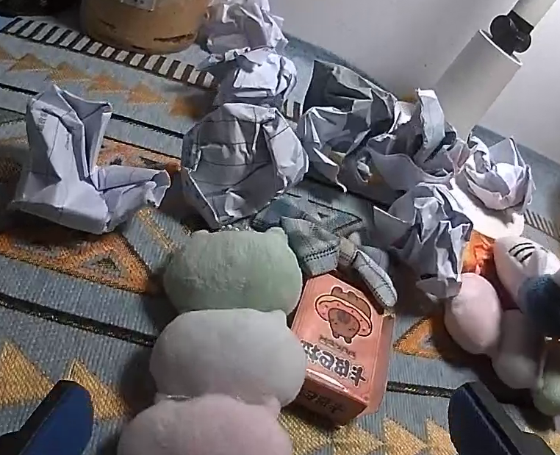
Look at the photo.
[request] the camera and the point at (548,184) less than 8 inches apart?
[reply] No
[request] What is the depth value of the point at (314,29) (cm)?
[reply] 37.8
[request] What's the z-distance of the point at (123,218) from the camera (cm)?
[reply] 18.2
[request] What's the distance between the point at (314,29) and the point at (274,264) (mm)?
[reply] 284
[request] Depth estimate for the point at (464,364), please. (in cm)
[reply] 23.3
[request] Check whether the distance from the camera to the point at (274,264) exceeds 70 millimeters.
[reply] Yes
